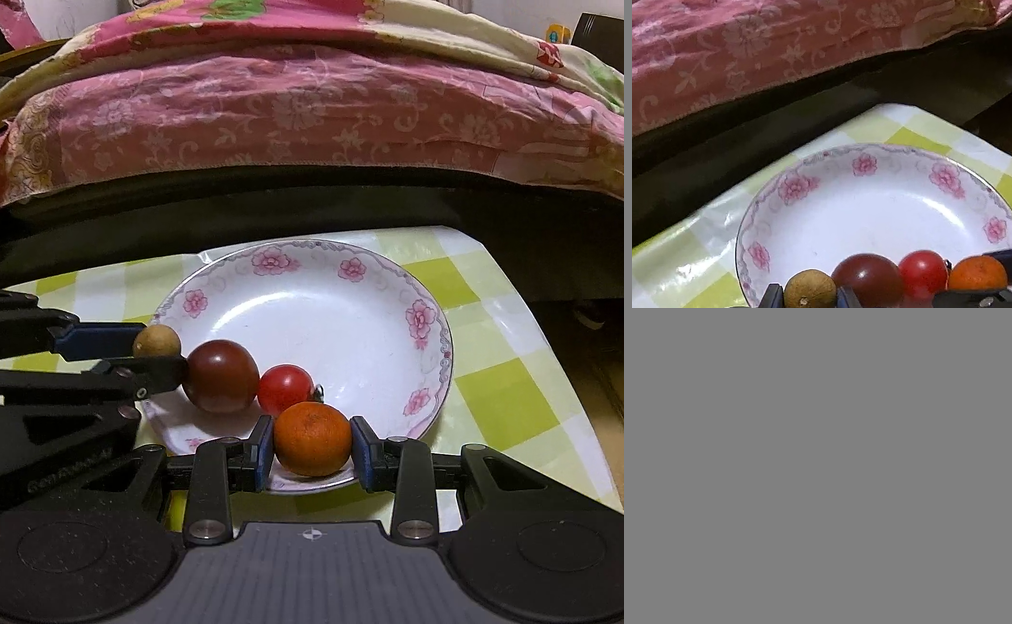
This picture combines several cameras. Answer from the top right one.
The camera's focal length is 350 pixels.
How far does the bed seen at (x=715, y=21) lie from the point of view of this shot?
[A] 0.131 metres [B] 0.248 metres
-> B
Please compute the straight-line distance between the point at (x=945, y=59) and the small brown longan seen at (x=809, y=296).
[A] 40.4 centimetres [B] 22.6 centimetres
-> A
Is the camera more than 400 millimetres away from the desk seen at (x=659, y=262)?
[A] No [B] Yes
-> A
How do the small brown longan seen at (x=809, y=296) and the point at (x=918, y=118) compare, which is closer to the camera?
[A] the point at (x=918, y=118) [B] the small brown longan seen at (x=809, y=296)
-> B
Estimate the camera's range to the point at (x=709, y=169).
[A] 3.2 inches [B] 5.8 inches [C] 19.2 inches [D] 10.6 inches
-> D
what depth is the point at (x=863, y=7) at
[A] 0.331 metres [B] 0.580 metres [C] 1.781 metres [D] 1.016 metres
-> A
